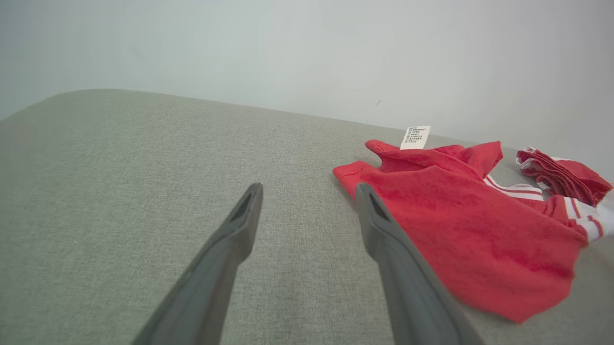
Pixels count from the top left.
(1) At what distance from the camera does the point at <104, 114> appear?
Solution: 11 inches
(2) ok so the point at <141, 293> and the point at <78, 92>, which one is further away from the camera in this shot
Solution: The point at <78, 92>
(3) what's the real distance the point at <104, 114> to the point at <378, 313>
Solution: 15 inches
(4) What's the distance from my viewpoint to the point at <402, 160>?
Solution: 9 inches
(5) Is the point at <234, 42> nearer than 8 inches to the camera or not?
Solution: No
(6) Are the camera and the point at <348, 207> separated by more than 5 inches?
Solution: Yes
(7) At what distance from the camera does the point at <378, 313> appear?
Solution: 6 inches
